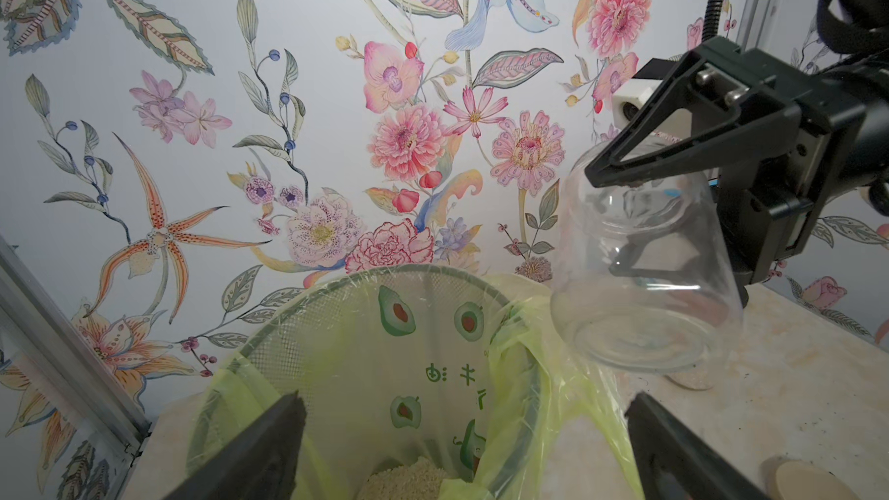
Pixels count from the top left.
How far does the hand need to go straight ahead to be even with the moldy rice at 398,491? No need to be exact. About 15 cm
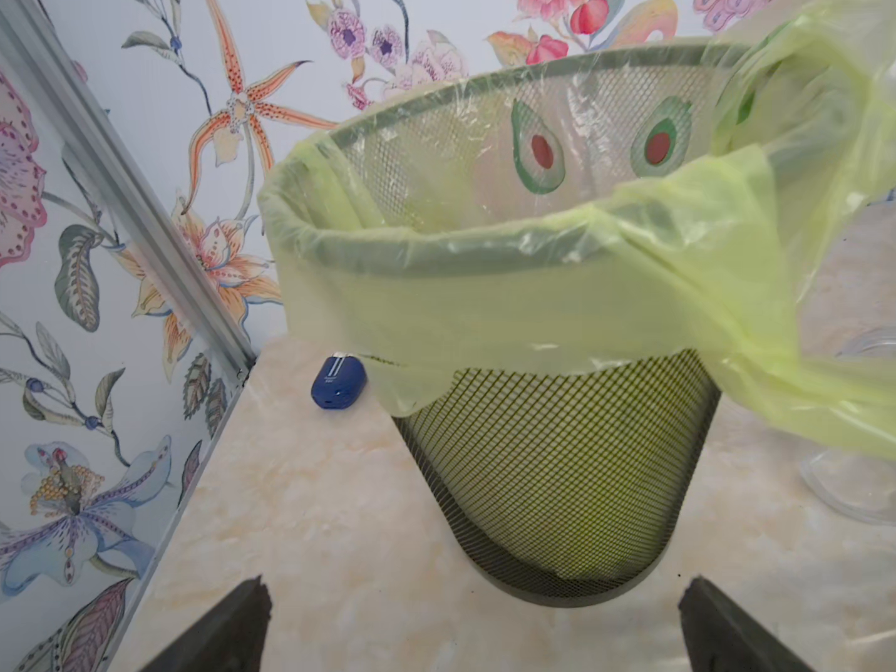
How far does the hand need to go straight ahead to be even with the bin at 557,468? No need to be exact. About 9 cm
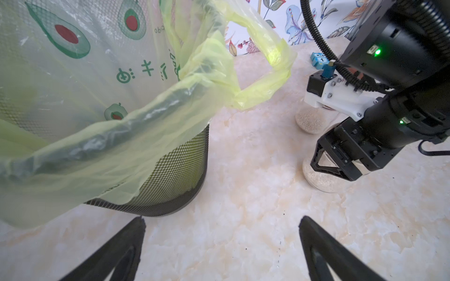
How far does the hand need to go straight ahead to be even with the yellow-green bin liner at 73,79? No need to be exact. About 15 cm
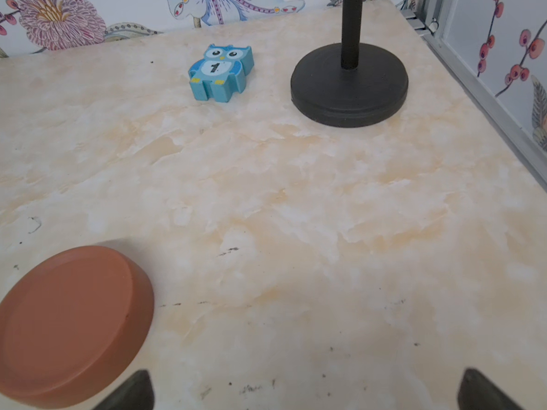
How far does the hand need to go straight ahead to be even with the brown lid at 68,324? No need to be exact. About 7 cm
